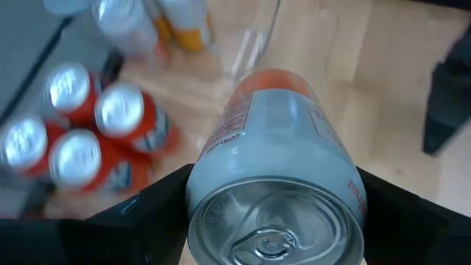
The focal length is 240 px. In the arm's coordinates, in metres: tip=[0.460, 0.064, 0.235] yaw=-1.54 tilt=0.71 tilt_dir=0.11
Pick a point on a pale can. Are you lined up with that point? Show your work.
Pale can: pixel (276, 169)
Where the gripper would land if lowered vertically: (259, 176)
Offset right in the picture ≈ 0.005 m
Offset up in the picture ≈ -0.004 m
Picture right, in the arm's axes = (cos(yaw), sin(yaw)) = (cos(-1.54), sin(-1.54)) = (0.031, -1.000)
Picture up, in the arm's axes = (-sin(yaw), cos(yaw)) = (1.000, 0.031)
Move = offset right * picture right + offset up * picture up = 0.005 * (0.031, -1.000) + (-0.004) * (1.000, 0.031) = (-0.004, -0.005) m
Target = tip + move = (0.460, 0.064) + (-0.004, -0.005) = (0.456, 0.059) m
Distance to move = sqrt((-0.004)^2 + (-0.005)^2) = 0.006 m
Lined up (within 0.02 m)? 0.006 < 0.02, so yes
